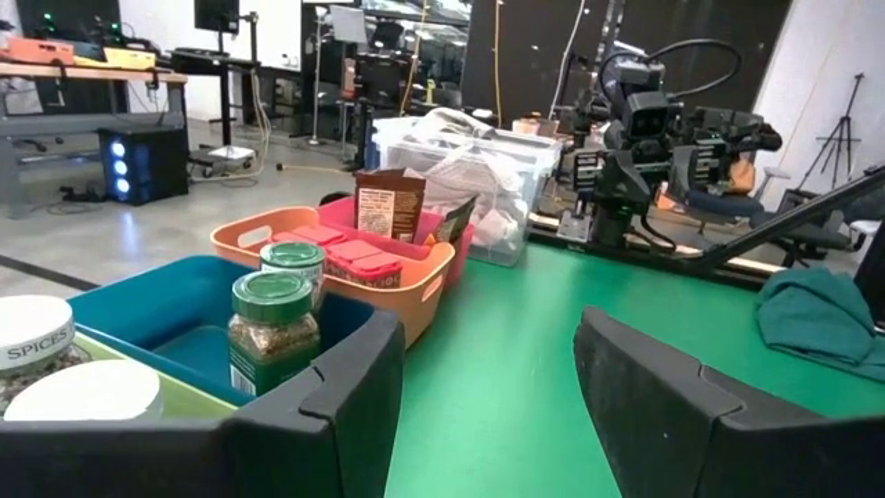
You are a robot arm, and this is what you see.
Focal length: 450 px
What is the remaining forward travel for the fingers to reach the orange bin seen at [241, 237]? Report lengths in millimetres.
341 millimetres
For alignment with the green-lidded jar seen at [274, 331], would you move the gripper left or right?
Left
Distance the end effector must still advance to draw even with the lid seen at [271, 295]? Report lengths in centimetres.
15 centimetres
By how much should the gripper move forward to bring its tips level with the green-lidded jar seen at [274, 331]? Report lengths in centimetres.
15 centimetres
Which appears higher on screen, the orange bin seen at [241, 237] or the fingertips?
The orange bin seen at [241, 237]
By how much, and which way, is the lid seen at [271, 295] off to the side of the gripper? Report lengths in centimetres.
Left: 12 centimetres
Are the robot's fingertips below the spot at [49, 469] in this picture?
No
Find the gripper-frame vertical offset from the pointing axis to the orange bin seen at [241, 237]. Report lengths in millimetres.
Down: 86 millimetres
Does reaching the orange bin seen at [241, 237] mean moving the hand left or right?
Left
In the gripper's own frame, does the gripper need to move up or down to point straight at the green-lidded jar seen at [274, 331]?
Down
